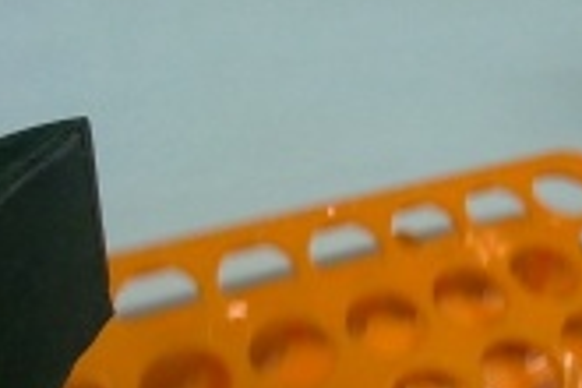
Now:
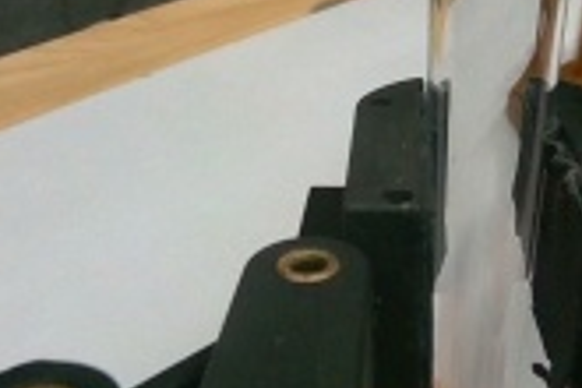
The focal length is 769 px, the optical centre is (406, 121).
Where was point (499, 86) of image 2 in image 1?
moved
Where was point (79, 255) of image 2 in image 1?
[327, 39]
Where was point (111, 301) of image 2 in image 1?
[350, 78]
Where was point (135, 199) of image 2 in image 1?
[379, 14]
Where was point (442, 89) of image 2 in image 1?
moved
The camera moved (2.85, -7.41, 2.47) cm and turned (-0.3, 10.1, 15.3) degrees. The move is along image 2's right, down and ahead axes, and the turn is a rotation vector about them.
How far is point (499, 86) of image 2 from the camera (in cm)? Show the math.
Same point in image 1: it moved, so can't triangulate
Depth by eye: about 7.5 cm
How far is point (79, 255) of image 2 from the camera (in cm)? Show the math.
Same point in image 1: (327, 39)
Lens distortion: small
Corrected for the turn = (327, 39) rotated by (0.3, -10.1, -15.3) degrees = (167, 75)
Parallax in y = 75 - 255 = -180 px
Pixels from centre = 75 - 121 = -46 px
Depth = (focal length * move down - pixels from centre * move ahead) / parallax = (769 * (-7.41) - (-46) * 2.47) / (-180) = (-5698.29 - (-113.62)) / (-180) = -5584.67 / (-180) = 31.0 cm
